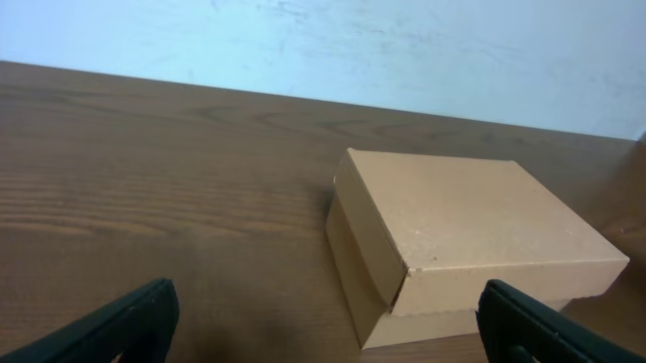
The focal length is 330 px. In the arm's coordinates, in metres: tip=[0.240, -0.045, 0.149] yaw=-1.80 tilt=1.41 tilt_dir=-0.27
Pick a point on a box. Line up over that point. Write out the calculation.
Box: at (445, 223)
Spot straight below the gripper: below the image
Error right in the image ≈ 0.100 m
Error up in the image ≈ 0.114 m
Image right, in the arm's axes = (cos(yaw), sin(yaw)) = (cos(-1.80), sin(-1.80)) = (-0.227, -0.974)
Image up, in the arm's axes = (-sin(yaw), cos(yaw)) = (0.974, -0.227)
Move = error right × image right + error up × image up = 0.100 × (-0.227, -0.974) + 0.114 × (0.974, -0.227) = (0.088, -0.123) m
Target = tip + move = (0.240, -0.045) + (0.088, -0.123) = (0.328, -0.168) m
Distance to move = √(0.088² + (-0.123)²) = 0.151 m
Lined up before moving (within 0.02 m)? 0.151 ≥ 0.02, so no
